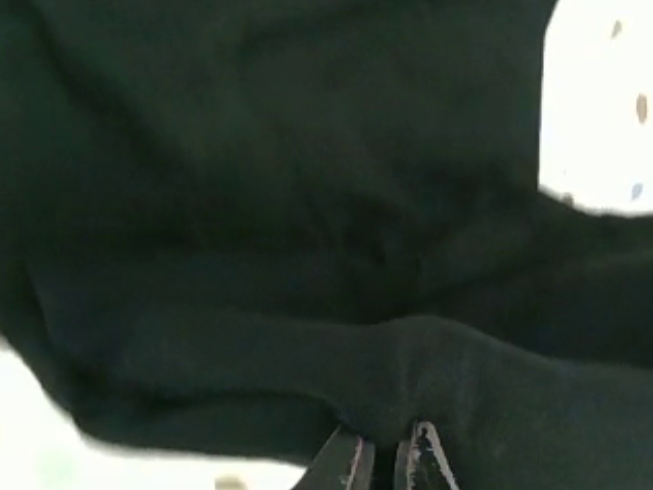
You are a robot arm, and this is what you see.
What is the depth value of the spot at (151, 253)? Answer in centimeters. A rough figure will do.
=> Roughly 28 cm
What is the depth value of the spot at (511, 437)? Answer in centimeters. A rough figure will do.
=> Roughly 16 cm
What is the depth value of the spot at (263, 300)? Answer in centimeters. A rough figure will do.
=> Roughly 29 cm
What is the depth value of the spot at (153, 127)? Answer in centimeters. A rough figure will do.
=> Roughly 28 cm
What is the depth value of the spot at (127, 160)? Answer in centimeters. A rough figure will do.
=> Roughly 28 cm
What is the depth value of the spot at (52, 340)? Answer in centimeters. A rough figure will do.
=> Roughly 25 cm
